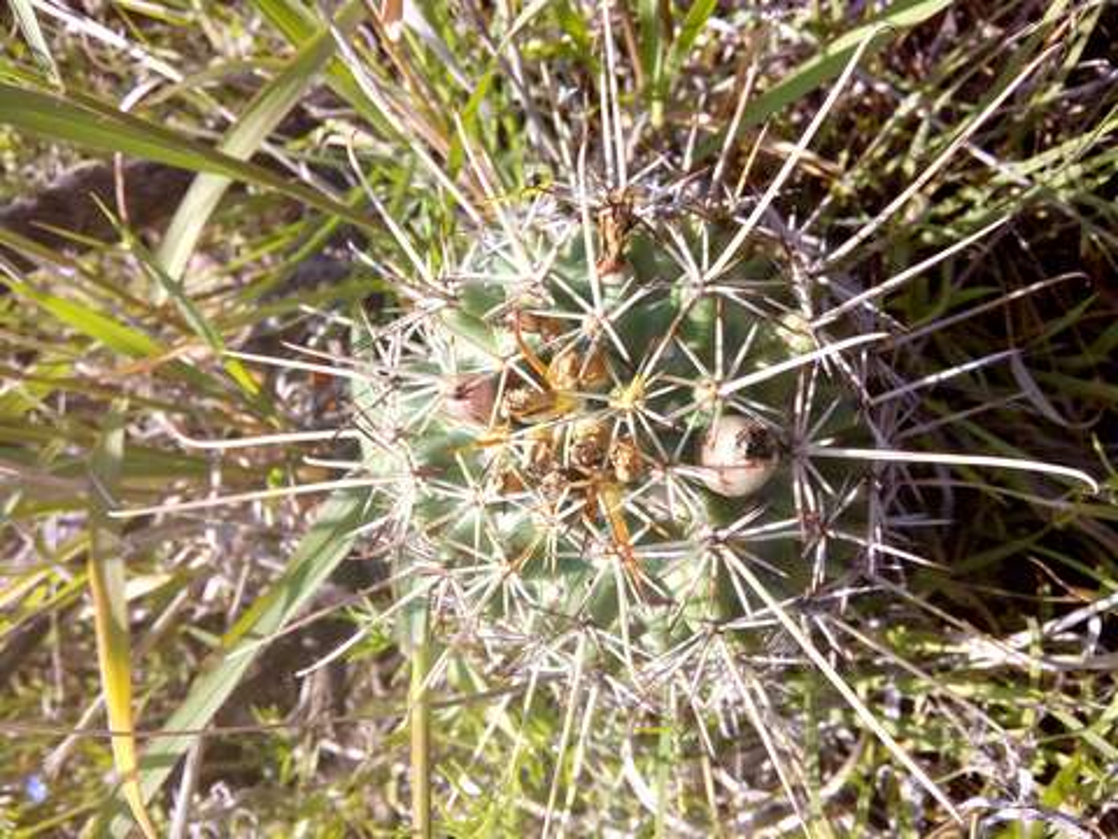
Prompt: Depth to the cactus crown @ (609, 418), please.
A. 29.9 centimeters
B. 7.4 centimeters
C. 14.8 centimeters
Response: A

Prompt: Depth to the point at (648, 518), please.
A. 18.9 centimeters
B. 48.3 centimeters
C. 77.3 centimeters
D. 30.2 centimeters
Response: D

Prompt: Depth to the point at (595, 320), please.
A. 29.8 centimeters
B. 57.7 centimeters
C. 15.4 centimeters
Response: A

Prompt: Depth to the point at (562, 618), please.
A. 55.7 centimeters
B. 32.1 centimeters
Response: B

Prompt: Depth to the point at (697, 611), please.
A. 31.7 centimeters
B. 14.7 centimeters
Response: A

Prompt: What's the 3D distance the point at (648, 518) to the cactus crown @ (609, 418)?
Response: 1.9 centimeters

